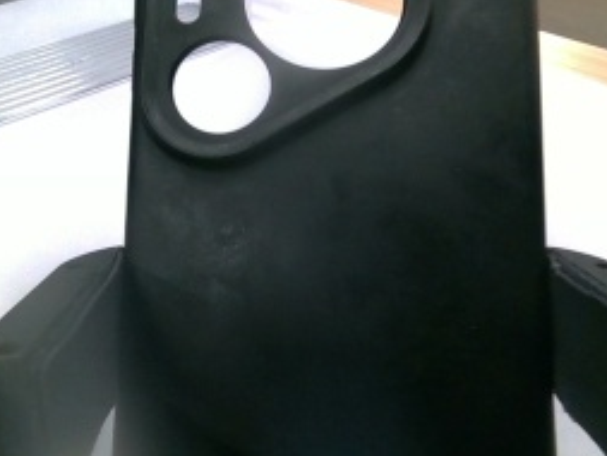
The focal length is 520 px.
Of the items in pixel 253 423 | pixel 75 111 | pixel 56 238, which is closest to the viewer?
pixel 253 423

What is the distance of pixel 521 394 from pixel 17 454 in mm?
70

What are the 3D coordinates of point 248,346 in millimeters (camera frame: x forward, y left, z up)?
(79, 9, -18)

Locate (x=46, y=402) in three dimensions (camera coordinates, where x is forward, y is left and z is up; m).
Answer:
(0.059, 0.030, -0.021)

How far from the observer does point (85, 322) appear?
68 millimetres

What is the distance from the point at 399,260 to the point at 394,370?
17mm

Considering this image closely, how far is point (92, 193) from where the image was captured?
0.261 meters

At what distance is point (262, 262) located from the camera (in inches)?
3.16

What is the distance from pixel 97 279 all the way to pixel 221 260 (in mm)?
19

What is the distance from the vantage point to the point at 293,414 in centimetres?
7.9

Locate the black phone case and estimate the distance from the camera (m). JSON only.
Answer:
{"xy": [339, 255], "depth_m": 0.081}

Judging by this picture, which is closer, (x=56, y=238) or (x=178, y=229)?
(x=178, y=229)

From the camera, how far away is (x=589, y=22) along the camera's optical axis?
1.350 metres

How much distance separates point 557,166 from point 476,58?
214 mm

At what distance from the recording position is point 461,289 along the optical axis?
0.081 metres

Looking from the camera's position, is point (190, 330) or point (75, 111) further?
point (75, 111)

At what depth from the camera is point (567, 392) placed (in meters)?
0.080

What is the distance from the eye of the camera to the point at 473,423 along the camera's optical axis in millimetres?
79
